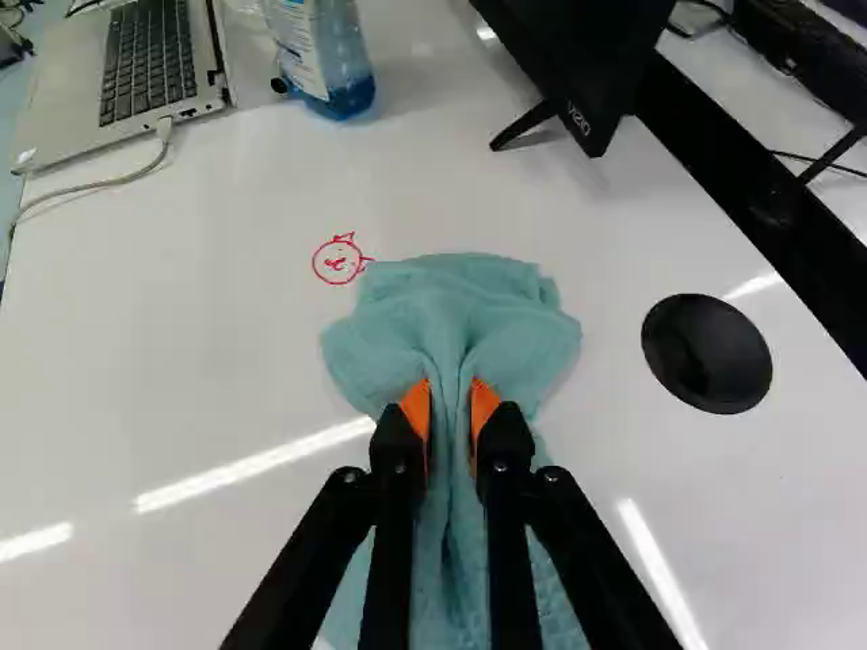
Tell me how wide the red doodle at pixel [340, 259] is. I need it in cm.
4.1
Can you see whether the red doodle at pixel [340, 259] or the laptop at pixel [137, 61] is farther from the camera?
laptop
